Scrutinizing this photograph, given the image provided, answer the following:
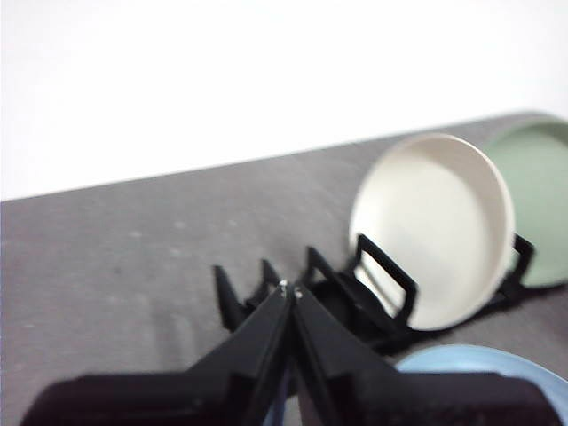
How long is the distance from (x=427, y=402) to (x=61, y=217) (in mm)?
712

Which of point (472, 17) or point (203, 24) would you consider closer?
point (203, 24)

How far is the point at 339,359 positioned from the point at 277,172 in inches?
27.91

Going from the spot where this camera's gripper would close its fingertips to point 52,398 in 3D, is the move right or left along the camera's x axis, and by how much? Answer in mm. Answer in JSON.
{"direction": "left", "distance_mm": 31}

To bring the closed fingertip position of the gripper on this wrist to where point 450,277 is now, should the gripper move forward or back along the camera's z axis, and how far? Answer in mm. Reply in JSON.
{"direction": "forward", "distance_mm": 266}

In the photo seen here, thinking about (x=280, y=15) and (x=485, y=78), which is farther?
(x=485, y=78)

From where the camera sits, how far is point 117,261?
0.551 meters

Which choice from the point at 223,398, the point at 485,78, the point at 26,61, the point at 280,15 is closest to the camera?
the point at 223,398

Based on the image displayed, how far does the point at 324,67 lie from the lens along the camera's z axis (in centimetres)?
81.0

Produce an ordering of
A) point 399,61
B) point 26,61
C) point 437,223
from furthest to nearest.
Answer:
point 399,61 → point 26,61 → point 437,223

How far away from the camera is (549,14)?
949 mm

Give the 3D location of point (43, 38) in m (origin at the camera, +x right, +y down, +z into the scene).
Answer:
(-0.379, -0.269, 0.620)

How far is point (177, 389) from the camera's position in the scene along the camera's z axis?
0.055 metres

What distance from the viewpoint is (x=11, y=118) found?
65.5 centimetres

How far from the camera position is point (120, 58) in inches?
26.45

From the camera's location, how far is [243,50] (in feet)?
2.418

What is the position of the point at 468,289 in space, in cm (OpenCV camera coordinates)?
(16.5, 7.1, 37.6)

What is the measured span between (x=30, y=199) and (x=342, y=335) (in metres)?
0.771

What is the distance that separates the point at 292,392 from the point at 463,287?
0.187 metres

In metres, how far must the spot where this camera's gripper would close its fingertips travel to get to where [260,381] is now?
0.055

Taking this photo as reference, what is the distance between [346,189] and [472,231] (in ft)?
1.132

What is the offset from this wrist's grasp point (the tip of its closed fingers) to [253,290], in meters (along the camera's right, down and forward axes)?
(-0.046, 0.069, 0.366)

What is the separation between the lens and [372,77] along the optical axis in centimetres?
85.8

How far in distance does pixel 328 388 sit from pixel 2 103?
0.762 m

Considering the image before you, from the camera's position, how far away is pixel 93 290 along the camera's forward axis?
0.500m

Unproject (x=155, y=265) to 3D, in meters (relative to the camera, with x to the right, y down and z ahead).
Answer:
(-0.181, 0.070, 0.542)

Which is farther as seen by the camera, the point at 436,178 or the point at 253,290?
the point at 253,290
